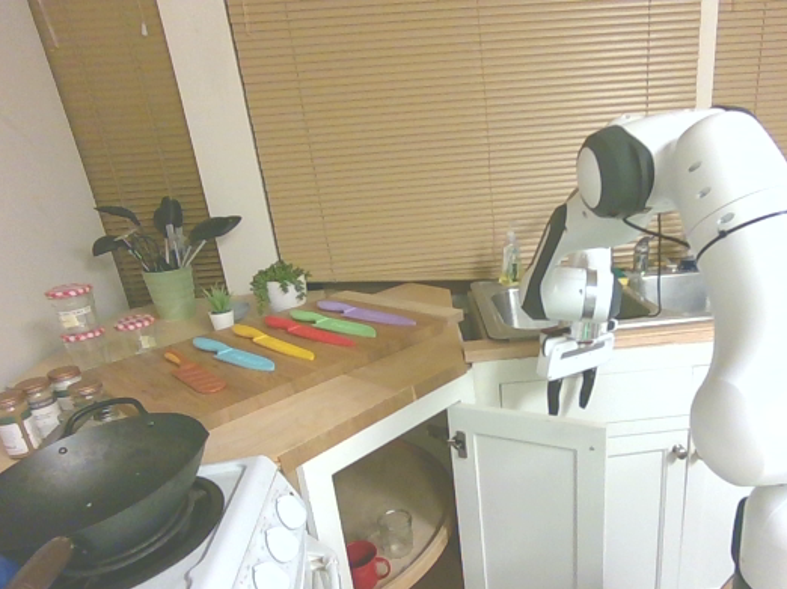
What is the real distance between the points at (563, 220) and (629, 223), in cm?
10.5
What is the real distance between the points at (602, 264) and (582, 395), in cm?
31.9
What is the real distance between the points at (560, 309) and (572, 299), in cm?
2.8
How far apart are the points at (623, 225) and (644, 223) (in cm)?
3.2
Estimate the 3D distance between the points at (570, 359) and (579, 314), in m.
0.150
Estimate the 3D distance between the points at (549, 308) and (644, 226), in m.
0.243
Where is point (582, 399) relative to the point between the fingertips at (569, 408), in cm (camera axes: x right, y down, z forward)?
3.2, -1.8, 1.9
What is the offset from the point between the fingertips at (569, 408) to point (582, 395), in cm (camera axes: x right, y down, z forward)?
3.1, -2.8, 1.7
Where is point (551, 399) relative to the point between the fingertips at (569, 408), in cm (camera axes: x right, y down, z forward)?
-4.3, -2.2, -4.0
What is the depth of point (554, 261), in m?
0.952
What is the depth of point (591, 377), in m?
1.251
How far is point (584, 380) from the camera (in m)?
1.260
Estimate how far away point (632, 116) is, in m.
0.764
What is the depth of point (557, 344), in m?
1.131
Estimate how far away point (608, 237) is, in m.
0.864
